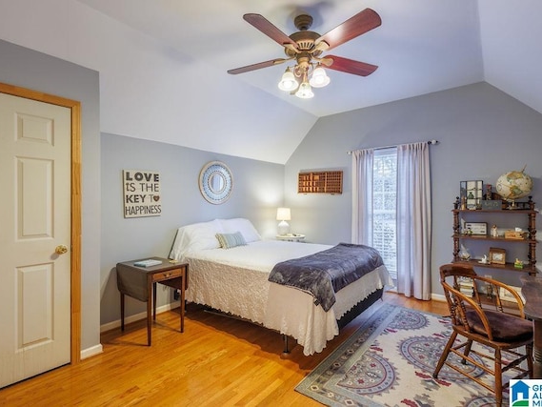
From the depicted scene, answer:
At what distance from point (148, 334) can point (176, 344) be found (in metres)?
0.28

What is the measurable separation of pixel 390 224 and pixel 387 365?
240 cm

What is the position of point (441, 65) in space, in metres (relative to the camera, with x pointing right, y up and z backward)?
(1.84, 1.49, -3.09)

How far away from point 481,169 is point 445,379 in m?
2.67

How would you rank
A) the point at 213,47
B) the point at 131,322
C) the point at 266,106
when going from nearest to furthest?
the point at 213,47, the point at 131,322, the point at 266,106

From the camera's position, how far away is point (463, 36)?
8.22ft

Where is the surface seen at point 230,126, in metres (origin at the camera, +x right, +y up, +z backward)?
(-0.55, 1.08, -4.06)

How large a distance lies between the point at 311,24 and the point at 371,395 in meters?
2.82

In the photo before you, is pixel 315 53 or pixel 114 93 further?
pixel 114 93

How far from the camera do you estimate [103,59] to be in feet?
8.27

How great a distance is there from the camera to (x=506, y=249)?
3.45m

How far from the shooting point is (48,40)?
2.20 meters

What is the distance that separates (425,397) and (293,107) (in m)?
3.86

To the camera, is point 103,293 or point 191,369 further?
point 103,293

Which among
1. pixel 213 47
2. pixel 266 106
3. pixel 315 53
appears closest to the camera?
pixel 315 53

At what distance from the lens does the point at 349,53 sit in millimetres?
2821

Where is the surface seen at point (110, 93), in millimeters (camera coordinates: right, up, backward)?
(-1529, 1044, -2792)

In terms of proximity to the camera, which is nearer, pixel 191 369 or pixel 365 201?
pixel 191 369

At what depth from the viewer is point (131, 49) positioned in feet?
8.49

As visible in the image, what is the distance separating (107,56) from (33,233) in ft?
5.13

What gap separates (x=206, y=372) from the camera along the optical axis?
7.65ft

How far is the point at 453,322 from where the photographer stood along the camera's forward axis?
2.11 m

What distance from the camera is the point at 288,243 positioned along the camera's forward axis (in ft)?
13.6
